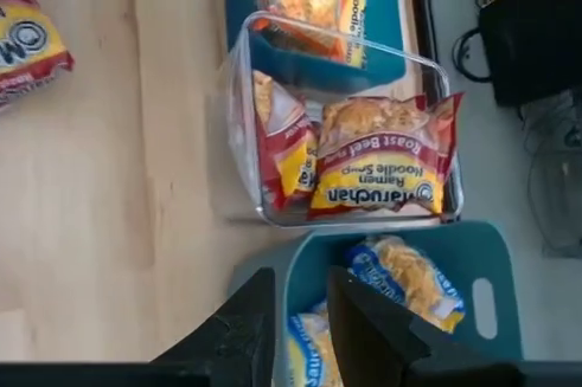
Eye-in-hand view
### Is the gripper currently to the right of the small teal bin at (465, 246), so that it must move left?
No.

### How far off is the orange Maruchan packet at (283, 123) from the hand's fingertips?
The fingertips are 20.5cm from the orange Maruchan packet at (283, 123).

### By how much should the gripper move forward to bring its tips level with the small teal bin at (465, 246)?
About 26.4cm along the axis.

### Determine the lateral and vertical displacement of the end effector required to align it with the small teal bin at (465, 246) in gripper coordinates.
To center the small teal bin at (465, 246) on the tool axis, the gripper moves 19.2cm to the right and 11.4cm down.

